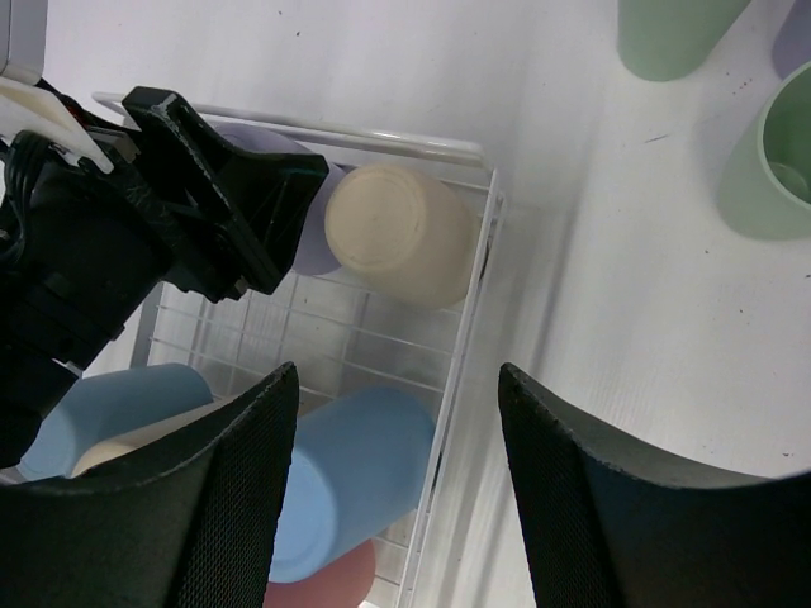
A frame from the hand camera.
Plotting raw top-origin pixel (x, y) centers on a standard y-up chart, which point sits nearer the chart's top, the blue cup located at (361, 449) or the beige cup located at (401, 228)?
Answer: The blue cup.
If we cropped this photo down to only its right half, would the mouth-up green cup located at (764, 195) still be in it?
Answer: Yes.
Rotate the picture so its left edge becomes the top. Is the mouth-up green cup located at (764, 195) now above or below the beige cup located at (401, 228)?
Answer: Below.
